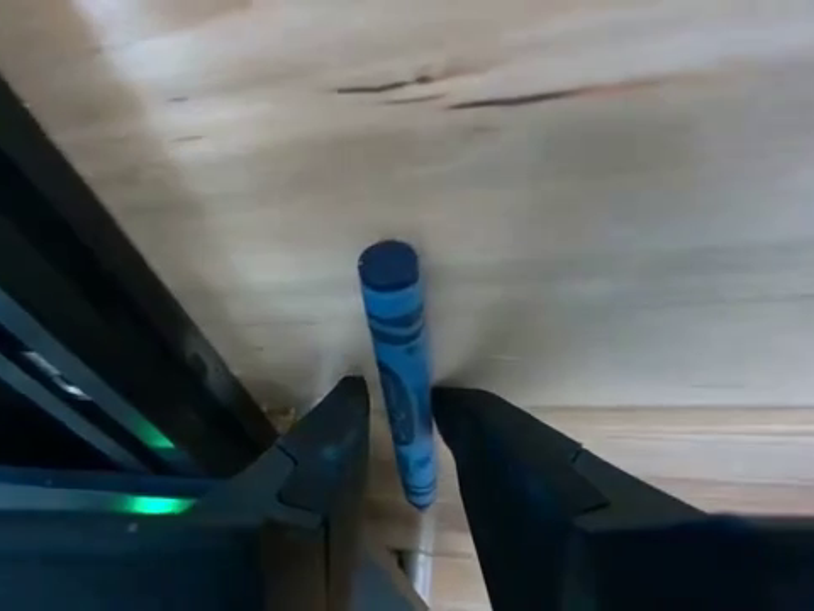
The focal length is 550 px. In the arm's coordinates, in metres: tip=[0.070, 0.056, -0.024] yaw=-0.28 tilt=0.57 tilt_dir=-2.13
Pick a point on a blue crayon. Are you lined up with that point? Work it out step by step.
Blue crayon: at (395, 348)
Where the gripper would land: (419, 406)
Offset right in the picture ≈ -0.004 m
Offset up in the picture ≈ 0.032 m
Picture right, in the arm's axes = (cos(yaw), sin(yaw)) = (cos(-0.28), sin(-0.28)) = (0.961, -0.276)
Picture up, in the arm's axes = (-sin(yaw), cos(yaw)) = (0.276, 0.961)
Move = offset right × picture right + offset up × picture up = -0.004 × (0.961, -0.276) + 0.032 × (0.276, 0.961) = (0.005, 0.032) m
New position = tip + move = (0.070, 0.056) + (0.005, 0.032) = (0.075, 0.088) m
Distance to move = √(0.005² + 0.032²) = 0.032 m
Lined up (within 0.02 m)? 0.032 ≥ 0.02, so no
